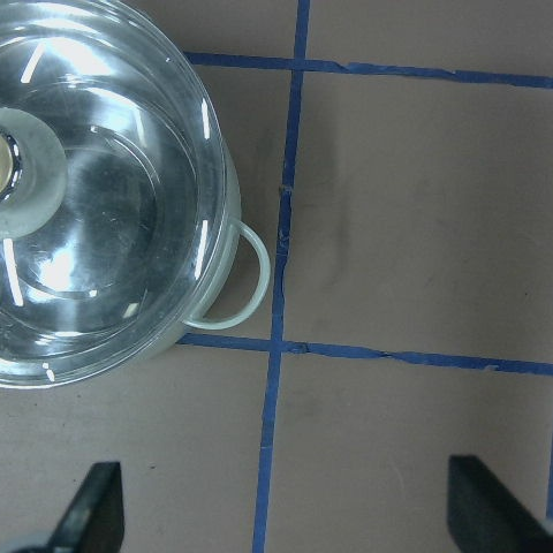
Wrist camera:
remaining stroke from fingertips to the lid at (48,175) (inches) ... 5.2
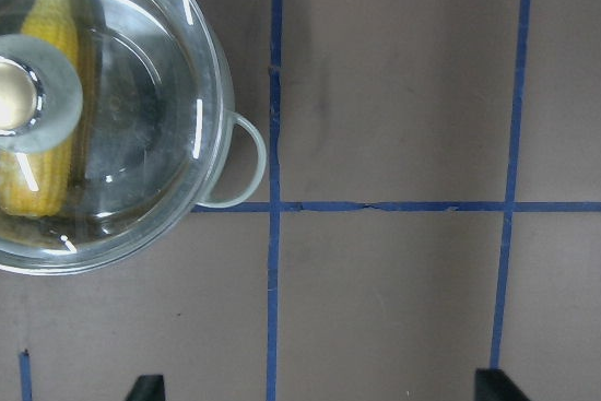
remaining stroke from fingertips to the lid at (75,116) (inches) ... 6.1
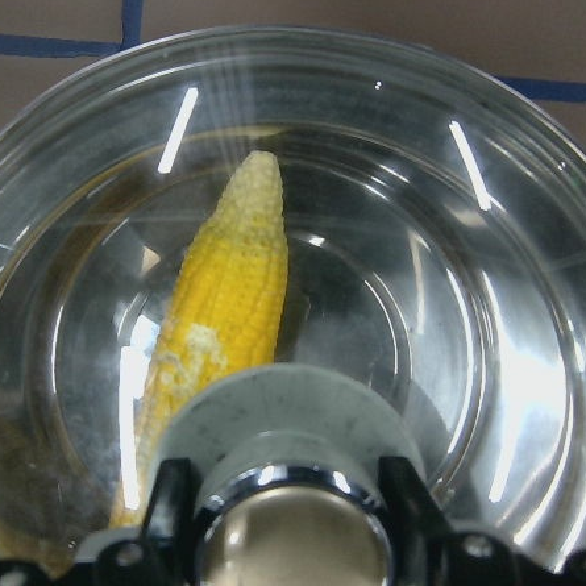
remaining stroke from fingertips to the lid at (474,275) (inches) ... 3.3
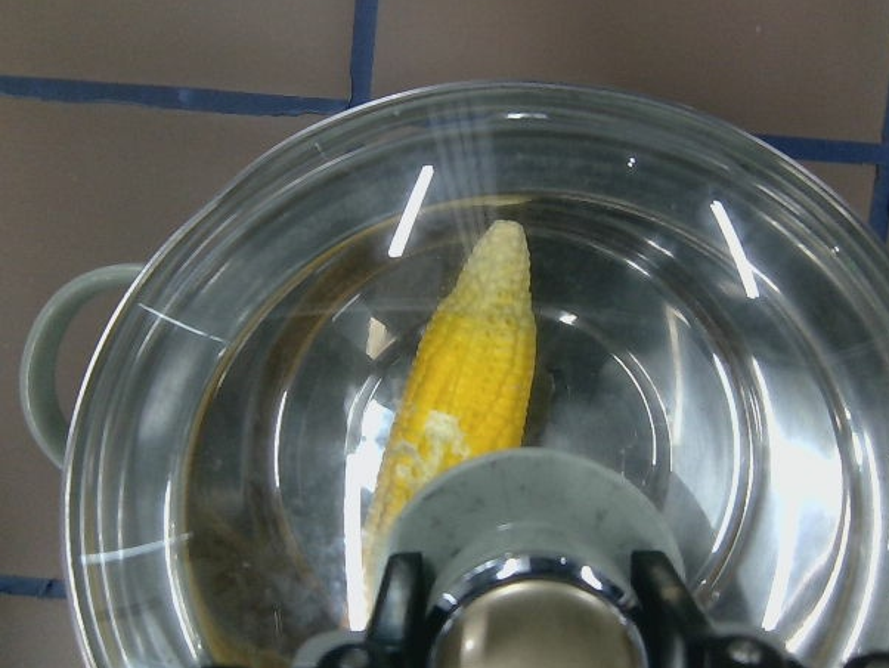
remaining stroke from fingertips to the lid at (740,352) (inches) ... 3.4
